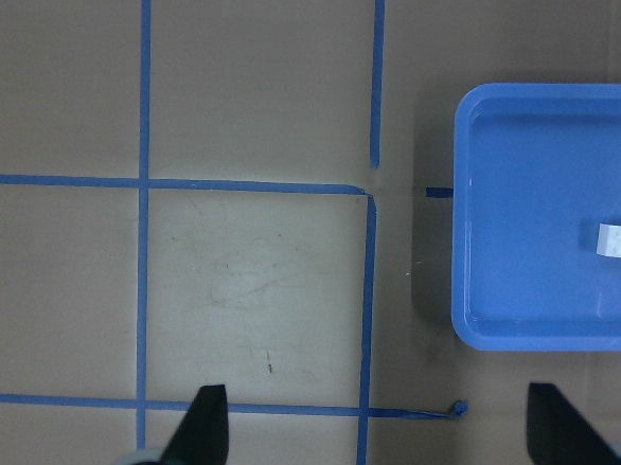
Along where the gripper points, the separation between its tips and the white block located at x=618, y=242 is 342 mm.
